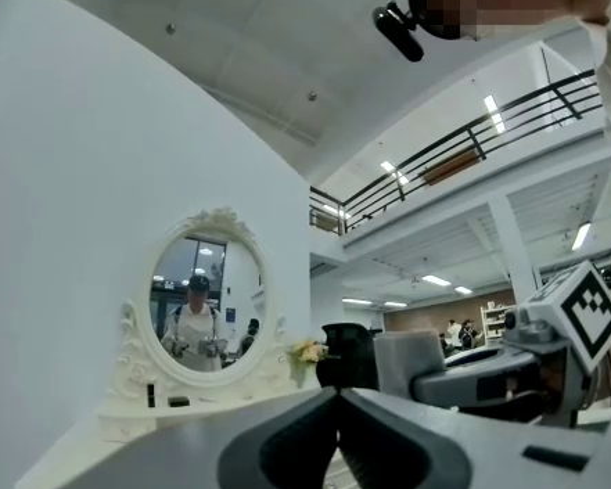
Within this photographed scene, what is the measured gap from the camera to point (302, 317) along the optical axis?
3.217ft

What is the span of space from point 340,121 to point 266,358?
501.0cm

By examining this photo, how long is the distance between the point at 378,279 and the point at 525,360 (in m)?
4.72

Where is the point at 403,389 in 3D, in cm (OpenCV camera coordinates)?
(8.0, 12.0, 13.4)

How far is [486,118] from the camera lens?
83.36 inches

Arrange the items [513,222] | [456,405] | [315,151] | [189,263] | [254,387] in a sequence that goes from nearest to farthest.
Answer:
[456,405] < [254,387] < [189,263] < [513,222] < [315,151]

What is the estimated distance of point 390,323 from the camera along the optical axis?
467.1cm

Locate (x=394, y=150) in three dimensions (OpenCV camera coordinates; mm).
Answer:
(1902, -2189, 4355)

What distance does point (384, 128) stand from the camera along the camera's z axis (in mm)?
3853

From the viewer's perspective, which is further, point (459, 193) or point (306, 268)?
point (459, 193)

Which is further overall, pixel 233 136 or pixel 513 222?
pixel 513 222

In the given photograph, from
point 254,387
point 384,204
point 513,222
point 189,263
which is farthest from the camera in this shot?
point 384,204

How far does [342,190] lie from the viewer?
448.2cm

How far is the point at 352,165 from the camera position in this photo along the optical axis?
192.18 inches

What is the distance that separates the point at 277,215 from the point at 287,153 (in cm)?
486.7

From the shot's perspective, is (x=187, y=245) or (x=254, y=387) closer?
(x=254, y=387)

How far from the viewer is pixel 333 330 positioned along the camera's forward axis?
3.284 ft

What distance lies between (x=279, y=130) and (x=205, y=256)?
496.7 centimetres

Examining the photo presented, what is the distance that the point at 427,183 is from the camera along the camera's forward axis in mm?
2868

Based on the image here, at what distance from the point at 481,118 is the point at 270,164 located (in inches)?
119.88

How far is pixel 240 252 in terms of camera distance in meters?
0.98

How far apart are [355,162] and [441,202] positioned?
2888 millimetres

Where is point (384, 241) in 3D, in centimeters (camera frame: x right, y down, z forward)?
(119.0, -6.7, 304.0)
